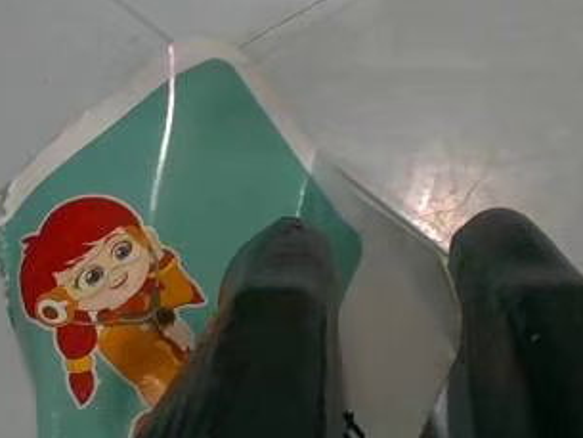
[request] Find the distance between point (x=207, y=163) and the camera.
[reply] I'd estimate 12.0 cm.
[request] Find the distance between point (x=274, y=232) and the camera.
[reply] I'd estimate 11.3 cm.
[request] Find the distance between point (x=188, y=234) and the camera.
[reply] I'd estimate 11.7 cm.
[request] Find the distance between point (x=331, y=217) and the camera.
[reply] I'd estimate 12.8 cm.
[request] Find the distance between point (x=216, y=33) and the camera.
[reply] I'd estimate 15.3 cm.
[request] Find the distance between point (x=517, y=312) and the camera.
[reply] I'd estimate 7.6 cm.
